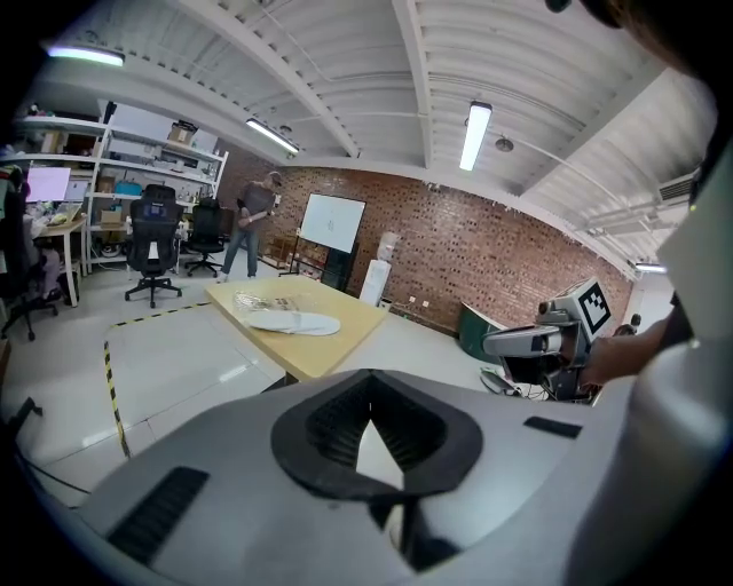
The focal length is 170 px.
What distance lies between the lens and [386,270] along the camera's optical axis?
9.672 feet

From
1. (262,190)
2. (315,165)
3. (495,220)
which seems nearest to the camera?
(262,190)

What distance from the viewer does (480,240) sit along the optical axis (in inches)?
102.73

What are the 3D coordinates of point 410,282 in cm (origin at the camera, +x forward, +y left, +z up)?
(307.4, -76.1, 8.9)

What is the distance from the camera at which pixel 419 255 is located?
296.6cm

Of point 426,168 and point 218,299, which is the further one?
point 426,168

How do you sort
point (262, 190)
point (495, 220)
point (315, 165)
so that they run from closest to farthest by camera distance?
point (262, 190) → point (495, 220) → point (315, 165)

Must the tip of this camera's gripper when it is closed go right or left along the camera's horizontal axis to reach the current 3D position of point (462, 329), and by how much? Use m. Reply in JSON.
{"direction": "right", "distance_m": 1.516}

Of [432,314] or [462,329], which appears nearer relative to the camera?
[462,329]

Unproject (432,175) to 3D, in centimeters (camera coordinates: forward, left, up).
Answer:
(269.1, -114.3, 199.6)

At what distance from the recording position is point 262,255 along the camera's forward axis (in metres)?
3.927

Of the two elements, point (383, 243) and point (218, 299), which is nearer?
point (218, 299)

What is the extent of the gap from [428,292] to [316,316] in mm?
2705

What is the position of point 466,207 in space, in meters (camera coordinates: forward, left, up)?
(2.607, -1.693, 1.369)

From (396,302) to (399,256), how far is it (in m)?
0.848

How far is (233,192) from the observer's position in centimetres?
437.4

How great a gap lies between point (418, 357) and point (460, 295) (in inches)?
58.20

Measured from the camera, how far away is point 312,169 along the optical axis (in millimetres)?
3444

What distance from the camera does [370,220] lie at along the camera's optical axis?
3.167m

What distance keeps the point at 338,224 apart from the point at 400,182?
1403 millimetres

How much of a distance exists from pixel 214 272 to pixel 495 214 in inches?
184.89

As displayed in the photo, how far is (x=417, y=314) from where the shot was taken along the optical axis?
3102 millimetres

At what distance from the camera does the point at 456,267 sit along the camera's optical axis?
2792 mm

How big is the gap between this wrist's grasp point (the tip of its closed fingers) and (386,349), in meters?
2.008

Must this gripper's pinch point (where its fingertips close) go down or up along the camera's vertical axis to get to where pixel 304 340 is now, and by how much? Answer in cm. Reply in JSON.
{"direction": "down", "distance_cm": 10.3}

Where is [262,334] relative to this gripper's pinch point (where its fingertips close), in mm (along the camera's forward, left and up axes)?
(325, 304, -81)

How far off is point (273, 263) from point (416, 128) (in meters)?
3.826
